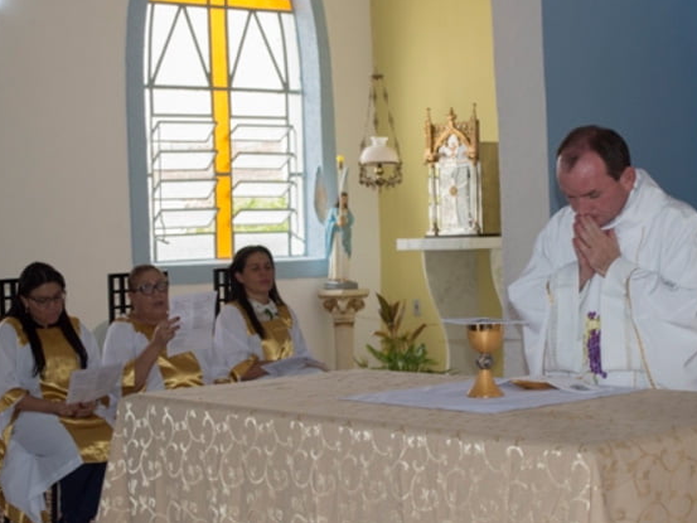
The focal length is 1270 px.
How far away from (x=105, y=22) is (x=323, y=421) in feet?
26.2

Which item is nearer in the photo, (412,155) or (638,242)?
(638,242)

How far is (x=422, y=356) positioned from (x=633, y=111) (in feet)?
17.2

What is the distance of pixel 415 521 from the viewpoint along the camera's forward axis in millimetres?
2662

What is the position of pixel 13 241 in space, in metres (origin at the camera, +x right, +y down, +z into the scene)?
(-2.55, -0.15, 9.70)

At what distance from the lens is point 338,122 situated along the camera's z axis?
37.5 ft

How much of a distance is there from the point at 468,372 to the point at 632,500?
8153 millimetres

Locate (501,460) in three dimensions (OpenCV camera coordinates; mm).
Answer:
(300, 391, 2498)

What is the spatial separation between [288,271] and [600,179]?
7726mm

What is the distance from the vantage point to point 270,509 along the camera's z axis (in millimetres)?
3015

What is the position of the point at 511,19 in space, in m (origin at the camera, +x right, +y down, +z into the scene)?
(0.69, -1.03, 5.40)

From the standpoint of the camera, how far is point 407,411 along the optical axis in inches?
115

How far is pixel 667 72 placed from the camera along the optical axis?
579cm

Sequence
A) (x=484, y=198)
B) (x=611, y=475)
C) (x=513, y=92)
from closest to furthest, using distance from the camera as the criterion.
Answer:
(x=611, y=475)
(x=513, y=92)
(x=484, y=198)

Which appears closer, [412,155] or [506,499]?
[506,499]

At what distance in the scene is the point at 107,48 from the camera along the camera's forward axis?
10270mm

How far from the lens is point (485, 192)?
33.5 ft

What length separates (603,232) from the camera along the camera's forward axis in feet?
11.9

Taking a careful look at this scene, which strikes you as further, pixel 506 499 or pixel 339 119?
pixel 339 119

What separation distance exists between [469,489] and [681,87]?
3.76 meters

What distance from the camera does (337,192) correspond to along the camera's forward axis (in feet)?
37.3

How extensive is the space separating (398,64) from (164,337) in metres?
6.13

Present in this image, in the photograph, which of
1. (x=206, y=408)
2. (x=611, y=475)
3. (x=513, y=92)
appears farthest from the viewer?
(x=513, y=92)
